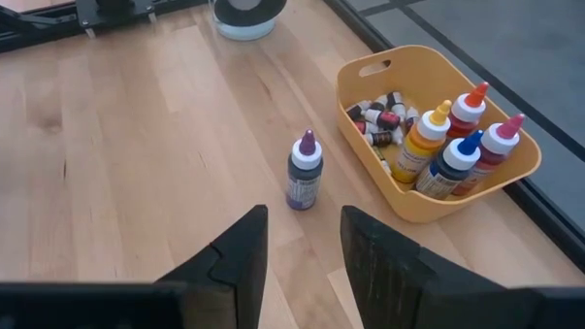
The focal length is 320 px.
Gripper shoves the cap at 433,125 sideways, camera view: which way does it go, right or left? right
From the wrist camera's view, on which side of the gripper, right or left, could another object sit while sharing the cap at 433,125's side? right
